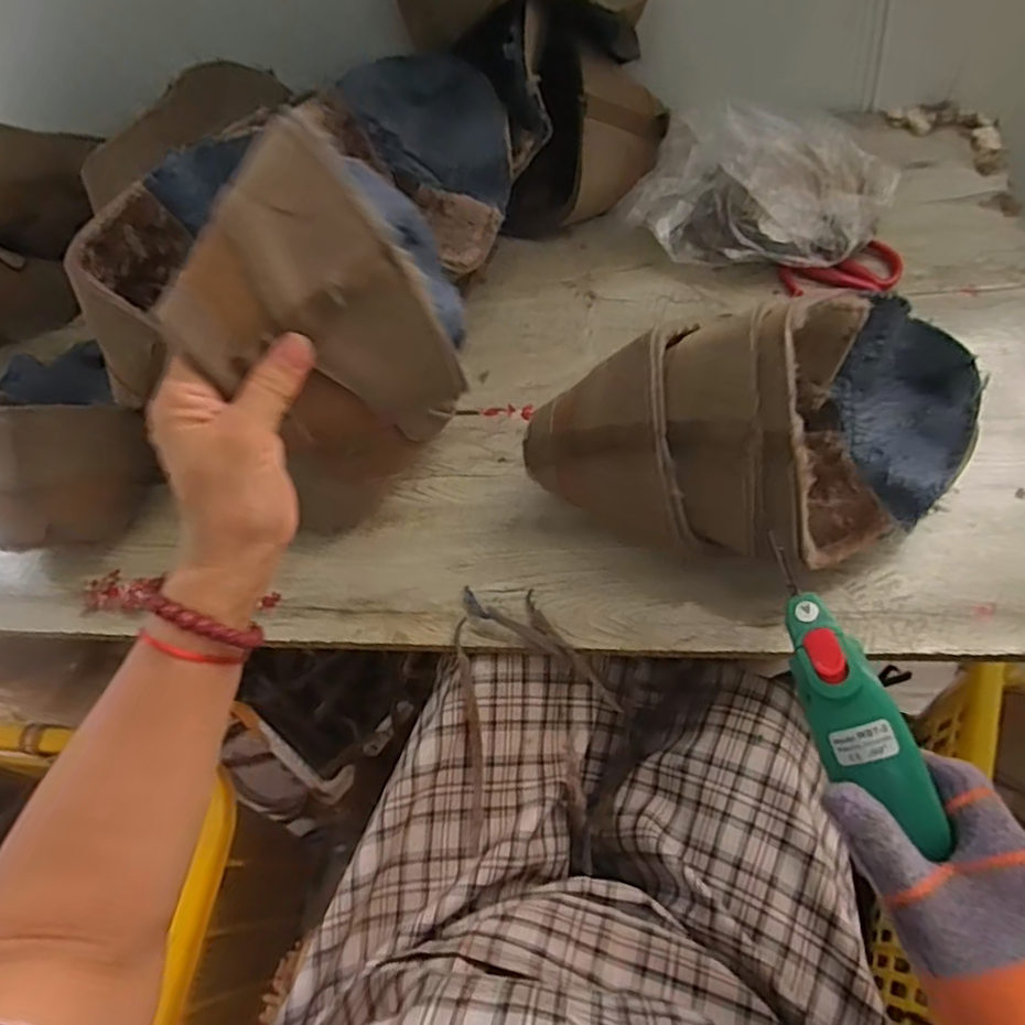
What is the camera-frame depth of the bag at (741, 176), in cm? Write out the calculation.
Opposite edges: (626, 194), (891, 201)
Physical size parallel to the image plane ~ 24.9 cm
Size in pixels = sqrt((891 - 626)**2 + (201 - 194)**2) = 265 px
Focal length ~ 690 px
Distance = focal length * physical size / size in pixels = 690 * 24.9 / 265 = 64.8 cm
